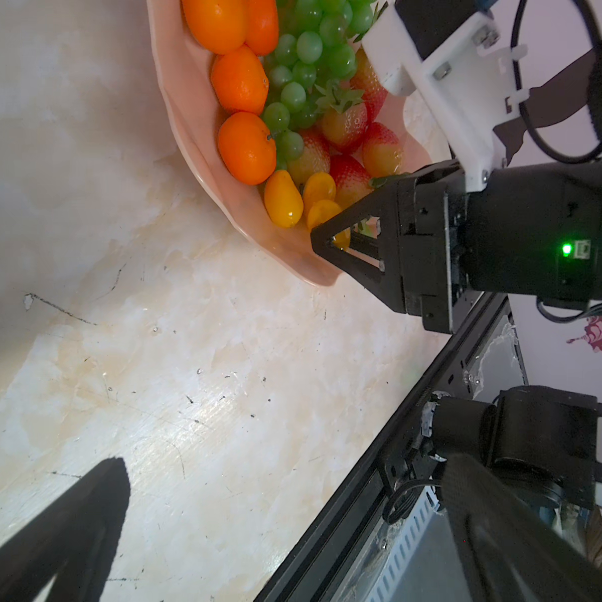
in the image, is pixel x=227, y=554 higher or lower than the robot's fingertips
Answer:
Lower.
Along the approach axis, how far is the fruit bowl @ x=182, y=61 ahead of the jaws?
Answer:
Around 0.165 m.
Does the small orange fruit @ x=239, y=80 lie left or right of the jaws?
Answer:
Left.
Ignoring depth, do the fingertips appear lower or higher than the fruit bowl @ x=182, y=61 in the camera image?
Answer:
Lower.
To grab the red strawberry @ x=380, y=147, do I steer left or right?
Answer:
Right.
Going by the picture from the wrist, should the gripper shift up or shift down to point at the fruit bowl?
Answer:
Up.
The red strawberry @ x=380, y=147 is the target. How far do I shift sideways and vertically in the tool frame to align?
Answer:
Right by 0.079 m, up by 0.061 m.
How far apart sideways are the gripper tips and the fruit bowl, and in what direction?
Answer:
Left by 0.056 m.
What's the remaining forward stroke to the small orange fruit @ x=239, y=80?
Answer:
Around 0.186 m.
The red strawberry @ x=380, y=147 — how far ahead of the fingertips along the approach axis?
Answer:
Around 0.223 m.
